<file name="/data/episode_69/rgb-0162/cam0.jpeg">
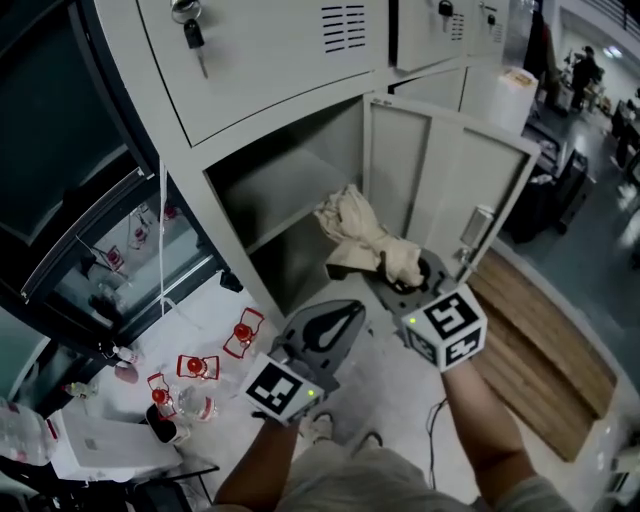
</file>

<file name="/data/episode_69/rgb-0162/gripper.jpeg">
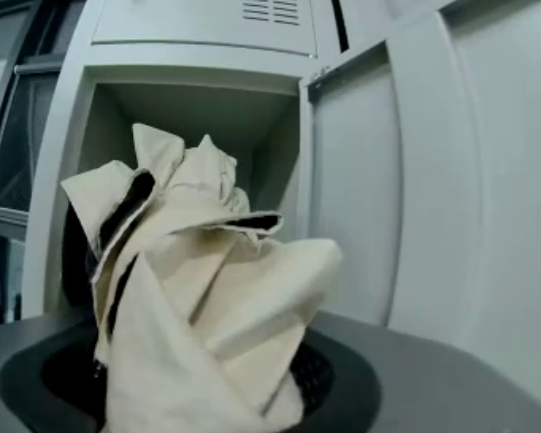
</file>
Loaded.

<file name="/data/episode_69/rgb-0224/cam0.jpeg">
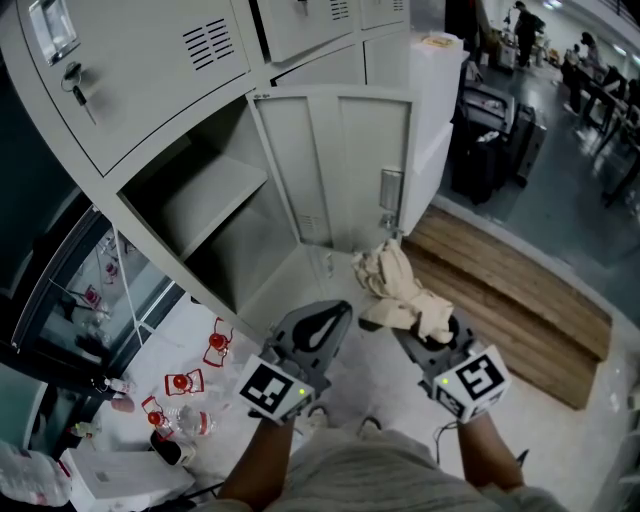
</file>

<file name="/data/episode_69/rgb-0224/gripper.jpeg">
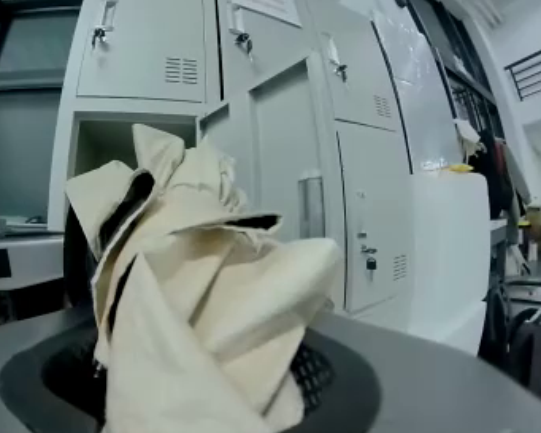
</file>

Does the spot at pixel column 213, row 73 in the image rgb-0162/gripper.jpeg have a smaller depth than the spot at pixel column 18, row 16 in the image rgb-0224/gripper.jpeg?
yes
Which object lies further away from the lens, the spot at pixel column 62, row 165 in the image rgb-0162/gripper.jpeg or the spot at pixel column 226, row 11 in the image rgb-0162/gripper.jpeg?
spot at pixel column 226, row 11 in the image rgb-0162/gripper.jpeg
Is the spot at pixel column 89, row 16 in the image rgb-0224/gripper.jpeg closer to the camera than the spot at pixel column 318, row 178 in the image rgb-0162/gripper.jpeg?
no
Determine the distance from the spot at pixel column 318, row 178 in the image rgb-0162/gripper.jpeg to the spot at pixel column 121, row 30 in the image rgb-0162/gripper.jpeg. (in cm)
25.8
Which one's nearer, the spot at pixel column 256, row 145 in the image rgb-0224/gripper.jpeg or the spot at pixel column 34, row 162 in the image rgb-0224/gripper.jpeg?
spot at pixel column 256, row 145 in the image rgb-0224/gripper.jpeg
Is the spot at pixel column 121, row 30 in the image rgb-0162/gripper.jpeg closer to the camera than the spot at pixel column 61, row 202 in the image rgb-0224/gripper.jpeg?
yes
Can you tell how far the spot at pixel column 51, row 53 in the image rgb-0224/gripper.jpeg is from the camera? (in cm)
74.2
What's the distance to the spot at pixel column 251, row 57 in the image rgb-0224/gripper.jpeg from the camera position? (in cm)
44.1
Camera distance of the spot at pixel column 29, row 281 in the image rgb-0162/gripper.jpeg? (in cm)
16.0
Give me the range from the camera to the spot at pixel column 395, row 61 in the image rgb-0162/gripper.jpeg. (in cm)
15.3
